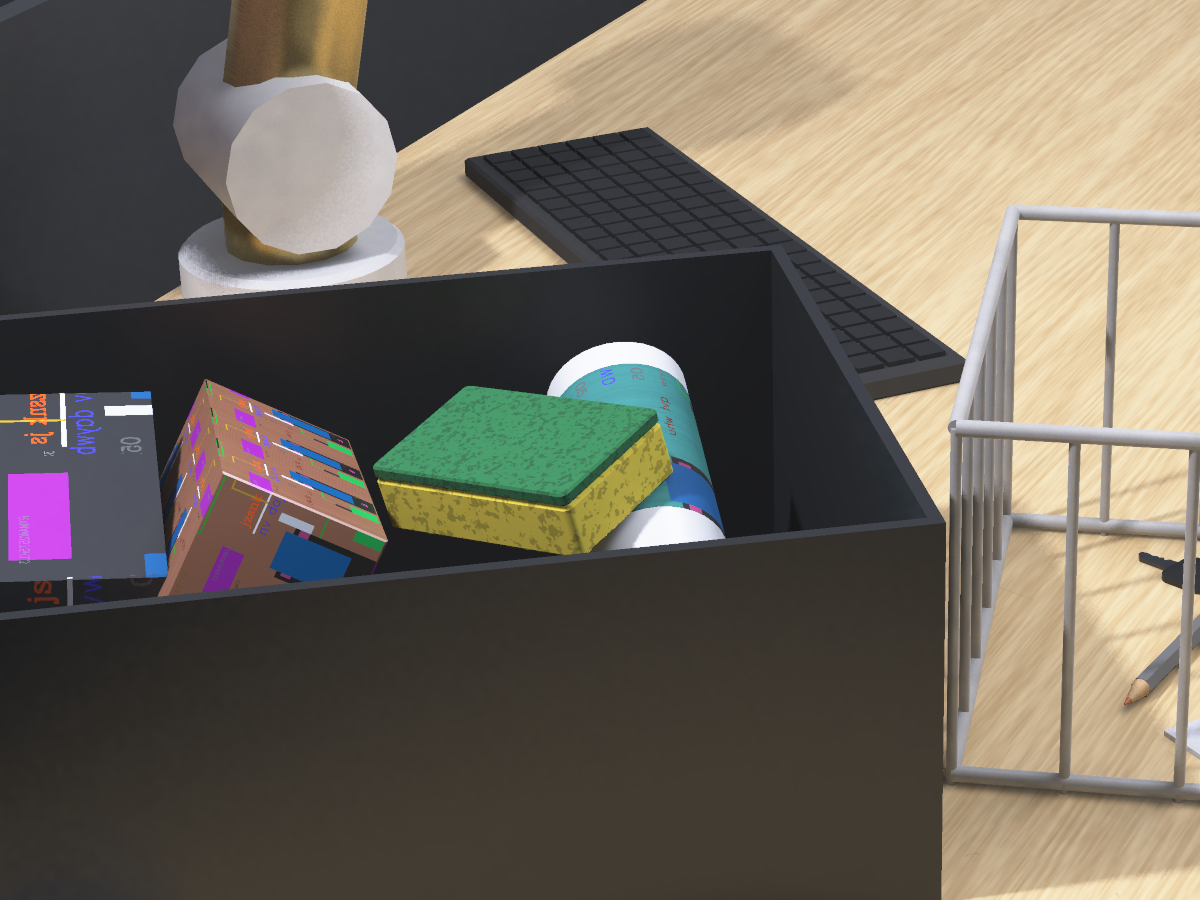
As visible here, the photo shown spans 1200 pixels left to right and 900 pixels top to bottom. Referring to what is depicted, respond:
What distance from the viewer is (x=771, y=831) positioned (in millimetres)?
1299

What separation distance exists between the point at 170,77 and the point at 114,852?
1.08 metres

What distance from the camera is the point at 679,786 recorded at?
4.212 ft

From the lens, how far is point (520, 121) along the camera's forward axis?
2213 millimetres

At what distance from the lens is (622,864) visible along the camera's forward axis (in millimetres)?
1294

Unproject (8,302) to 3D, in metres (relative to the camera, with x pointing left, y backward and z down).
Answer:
(0.385, -2.134, -0.096)

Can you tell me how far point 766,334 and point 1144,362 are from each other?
35.6cm

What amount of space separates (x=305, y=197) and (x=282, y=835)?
0.66 metres

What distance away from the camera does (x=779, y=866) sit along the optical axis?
1307 millimetres

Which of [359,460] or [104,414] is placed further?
[359,460]

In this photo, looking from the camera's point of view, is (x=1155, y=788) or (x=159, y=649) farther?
(x=1155, y=788)

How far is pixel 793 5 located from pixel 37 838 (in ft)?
4.34

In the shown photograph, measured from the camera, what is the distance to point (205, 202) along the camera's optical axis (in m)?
2.32

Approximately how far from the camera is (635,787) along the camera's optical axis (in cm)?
128.1

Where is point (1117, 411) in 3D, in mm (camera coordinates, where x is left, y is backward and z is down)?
(-277, -1754, -21)

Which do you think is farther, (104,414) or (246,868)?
(104,414)

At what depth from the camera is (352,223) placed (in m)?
1.88
